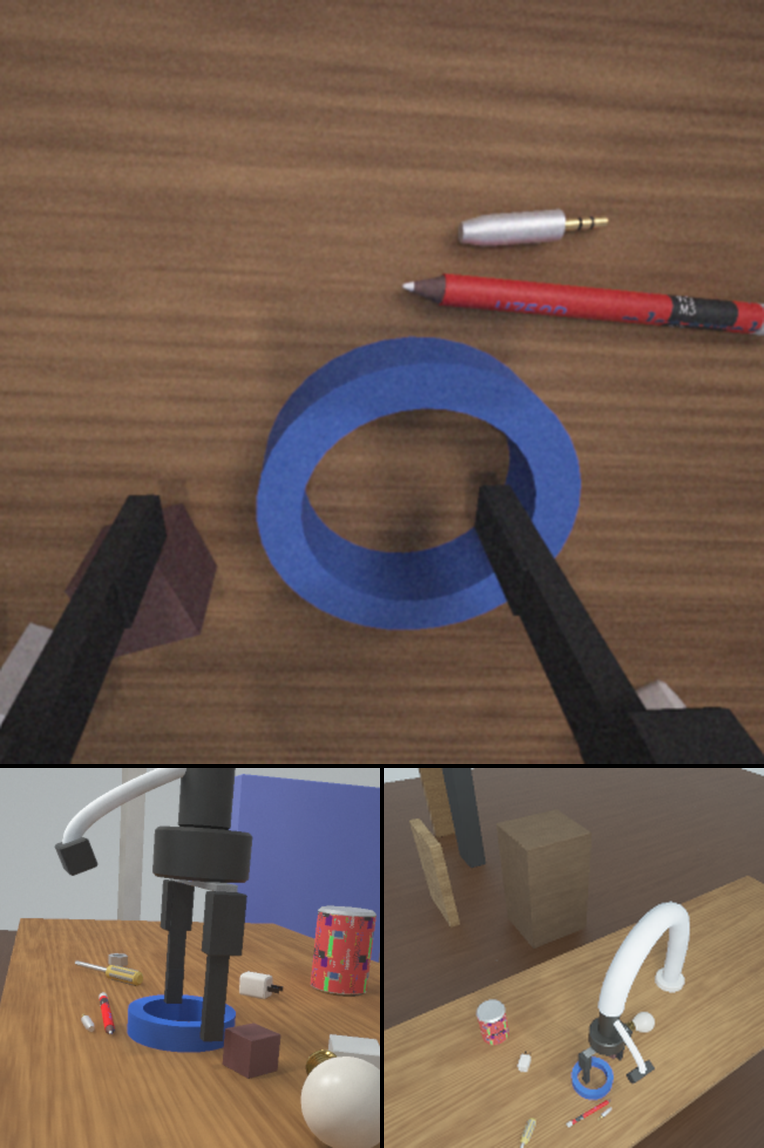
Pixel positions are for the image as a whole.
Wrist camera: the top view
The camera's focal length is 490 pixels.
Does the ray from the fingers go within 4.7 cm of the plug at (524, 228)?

no

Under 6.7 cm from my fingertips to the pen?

no

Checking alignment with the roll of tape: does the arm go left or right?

right

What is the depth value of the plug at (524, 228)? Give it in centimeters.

14.0

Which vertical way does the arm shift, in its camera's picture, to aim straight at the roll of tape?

down

